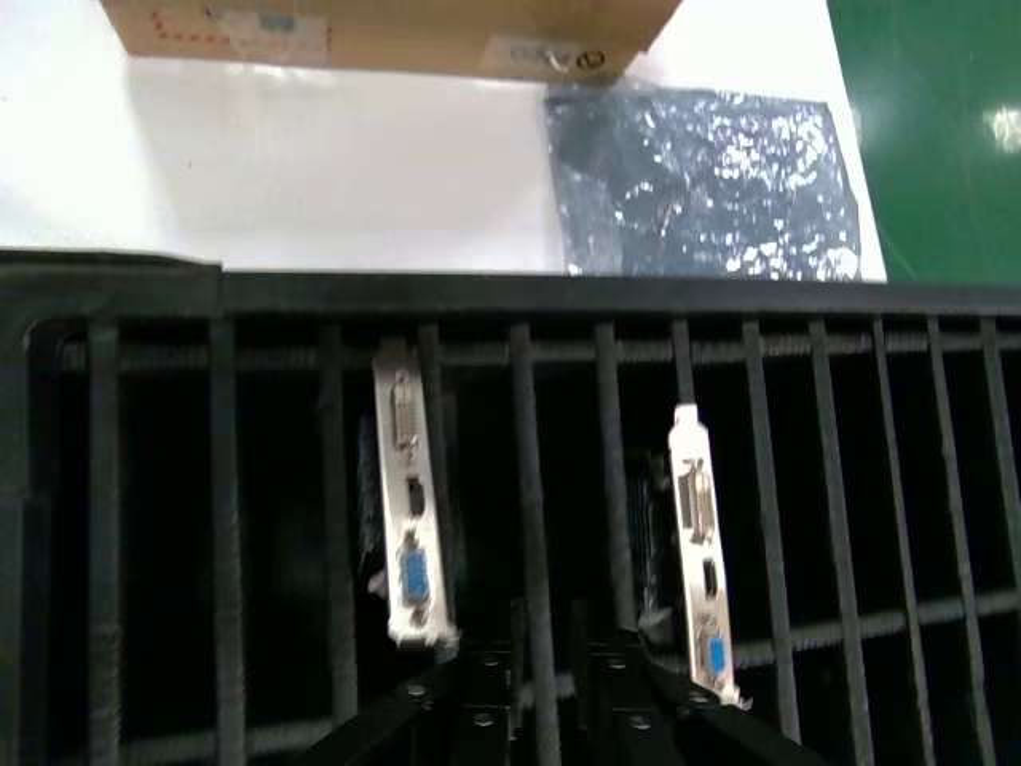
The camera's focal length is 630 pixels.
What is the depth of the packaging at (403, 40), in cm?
34.9
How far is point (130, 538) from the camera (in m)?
0.223
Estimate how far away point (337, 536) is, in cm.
23.6
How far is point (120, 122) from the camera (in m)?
0.333
